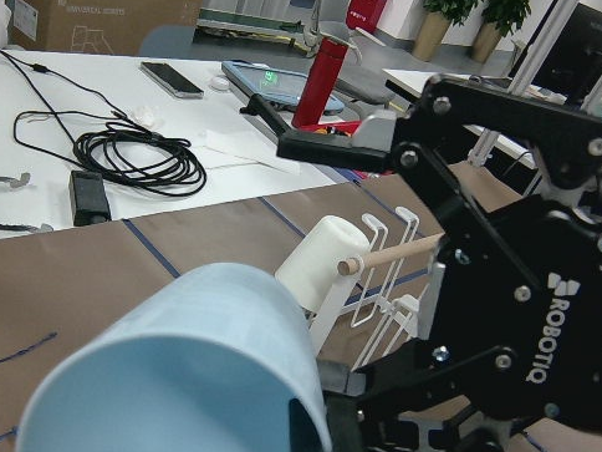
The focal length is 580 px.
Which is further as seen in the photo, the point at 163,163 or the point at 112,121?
the point at 112,121

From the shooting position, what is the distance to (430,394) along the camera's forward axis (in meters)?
0.209

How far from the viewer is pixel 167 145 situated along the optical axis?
1.071 meters

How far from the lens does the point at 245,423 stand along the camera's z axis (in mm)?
196

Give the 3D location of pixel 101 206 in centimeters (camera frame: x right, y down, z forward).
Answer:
(-28.6, -2.9, 81.9)

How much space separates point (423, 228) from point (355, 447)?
35.51 inches

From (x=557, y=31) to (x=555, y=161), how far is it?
118.8 cm

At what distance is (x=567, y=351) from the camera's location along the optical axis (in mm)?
193

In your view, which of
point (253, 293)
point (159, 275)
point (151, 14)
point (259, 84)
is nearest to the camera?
point (253, 293)

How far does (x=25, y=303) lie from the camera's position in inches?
22.18

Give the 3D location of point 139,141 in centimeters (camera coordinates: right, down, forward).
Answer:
(-29.8, -15.6, 105.9)

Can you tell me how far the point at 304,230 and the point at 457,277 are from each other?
67.2cm

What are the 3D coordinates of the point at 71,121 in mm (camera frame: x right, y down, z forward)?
(-421, -192, 1047)

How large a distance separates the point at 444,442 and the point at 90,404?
0.137 m

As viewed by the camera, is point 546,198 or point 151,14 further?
point 151,14

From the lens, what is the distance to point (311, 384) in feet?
0.471

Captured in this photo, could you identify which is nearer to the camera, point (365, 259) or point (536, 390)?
point (536, 390)

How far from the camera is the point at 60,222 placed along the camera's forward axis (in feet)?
2.631

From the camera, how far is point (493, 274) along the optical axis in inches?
7.70

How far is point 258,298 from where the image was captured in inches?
6.89

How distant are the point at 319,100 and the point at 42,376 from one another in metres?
1.003

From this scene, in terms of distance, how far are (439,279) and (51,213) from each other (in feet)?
2.394

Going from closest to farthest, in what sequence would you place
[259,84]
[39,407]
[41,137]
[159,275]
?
[39,407] → [159,275] → [41,137] → [259,84]
